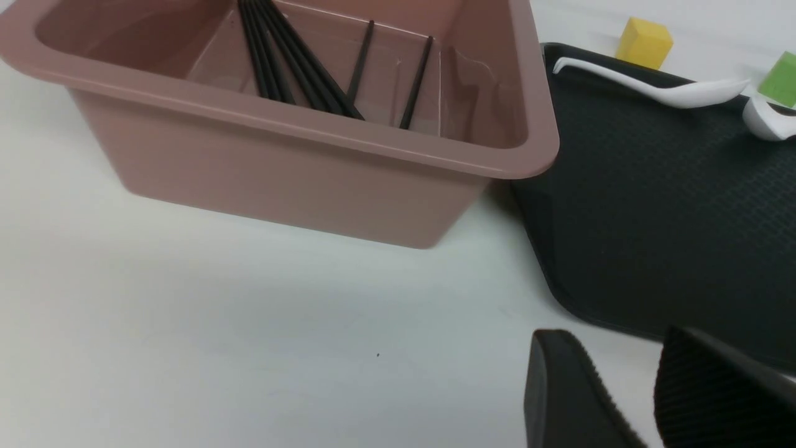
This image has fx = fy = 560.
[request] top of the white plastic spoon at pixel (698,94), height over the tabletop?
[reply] ~3.1 centimeters
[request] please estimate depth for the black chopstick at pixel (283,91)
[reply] ~35.2 centimeters
